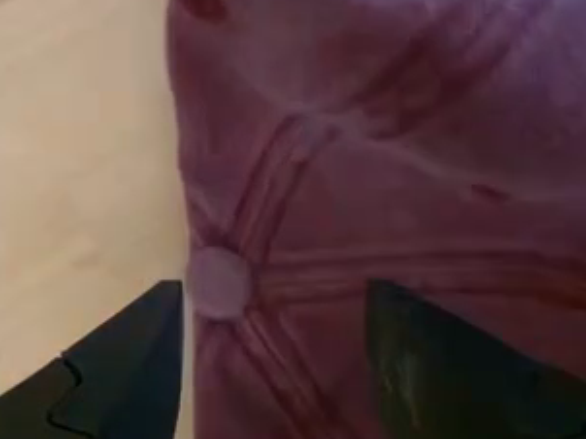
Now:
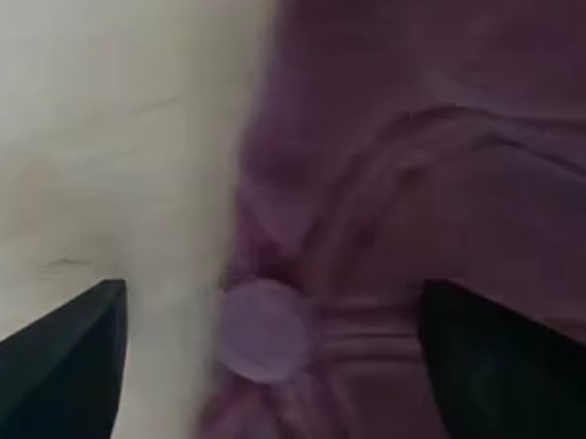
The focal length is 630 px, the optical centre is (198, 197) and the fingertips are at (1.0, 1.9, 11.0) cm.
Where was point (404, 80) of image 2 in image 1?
[267, 101]
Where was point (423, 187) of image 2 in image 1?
[310, 171]
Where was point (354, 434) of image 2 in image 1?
[307, 360]
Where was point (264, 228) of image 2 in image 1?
[207, 214]
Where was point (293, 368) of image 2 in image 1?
[240, 308]
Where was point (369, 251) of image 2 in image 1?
[284, 221]
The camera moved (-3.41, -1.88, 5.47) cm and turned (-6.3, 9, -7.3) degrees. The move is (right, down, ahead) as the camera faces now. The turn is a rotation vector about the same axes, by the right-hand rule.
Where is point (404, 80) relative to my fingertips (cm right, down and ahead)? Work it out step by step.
In image 1: (267, 101)
Lens distortion: small
With the camera's turn undone = (267, 101) rotated by (6.3, -9, 7.3) degrees = (185, 33)
Parallax in x = 185 - 404 = -219 px
Pixels from centre = 185 - 198 = -13 px
Depth = (focal length * move right - pixels from centre * move ahead) / parallax = (630 * (-3.41) - (-13) * 5.47) / (-219) = (-2148.3 - (-71.11)) / (-219) = -2077.19 / (-219) = 9.5 cm
Right of the camera = (x - centre x) * depth / focal length = (404 - 198) * 9.5 / 630 = 3.1 cm
Down from the camera = (y - centre y) * depth / focal length = (80 - 197) * 9.5 / 630 = -1.8 cm
Offset = (right, down, depth) - fingertips = (3.1, -1.8, 9.5) - (1.0, 1.9, 11.0) = (2.1, -3.7, -1.5) cm
Between the fingers? no
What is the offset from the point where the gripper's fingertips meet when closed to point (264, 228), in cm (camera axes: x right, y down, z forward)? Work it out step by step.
In image 1: (207, 214)
Lens distortion: small
With the camera's turn undone = (207, 214) rotated by (6.3, -9, 7.3) degrees = (110, 139)
Parallax in x = 110 - 264 = -154 px
Pixels from centre = 110 - 198 = -88 px
Depth = (focal length * move right - pixels from centre * move ahead) / parallax = (630 * (-3.41) - (-88) * 5.47) / (-154) = (-2148.3 - (-481.36)) / (-154) = -1666.94 / (-154) = 10.8 cm
Right of the camera = (x - centre x) * depth / focal length = (264 - 198) * 10.8 / 630 = 1.1 cm
Down from the camera = (y - centre y) * depth / focal length = (228 - 197) * 10.8 / 630 = 0.5 cm
Offset = (right, down, depth) - fingertips = (1.1, 0.5, 10.8) - (1.0, 1.9, 11.0) = (0.1, -1.4, -0.2) cm
Between the fingers? maybe
